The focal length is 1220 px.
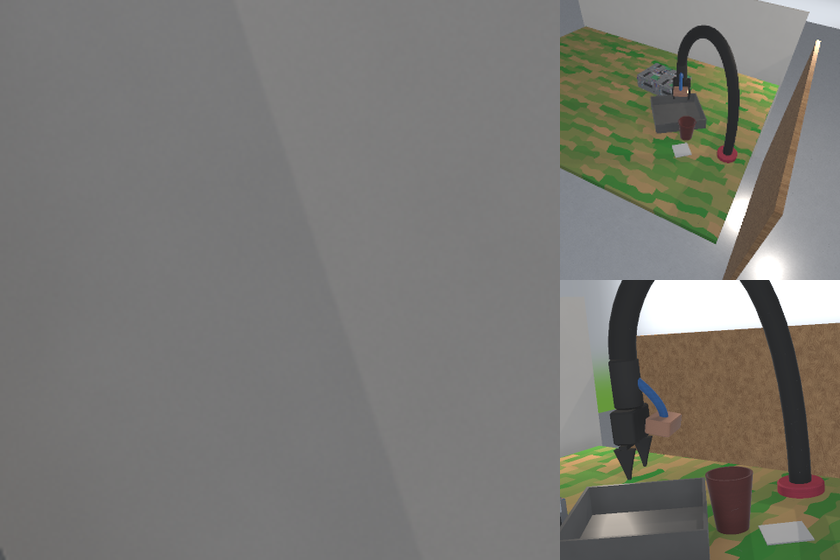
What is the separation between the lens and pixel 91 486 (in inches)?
7.78

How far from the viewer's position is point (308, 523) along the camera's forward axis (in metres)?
0.19

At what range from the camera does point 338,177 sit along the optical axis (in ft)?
0.57

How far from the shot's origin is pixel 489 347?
0.18 meters
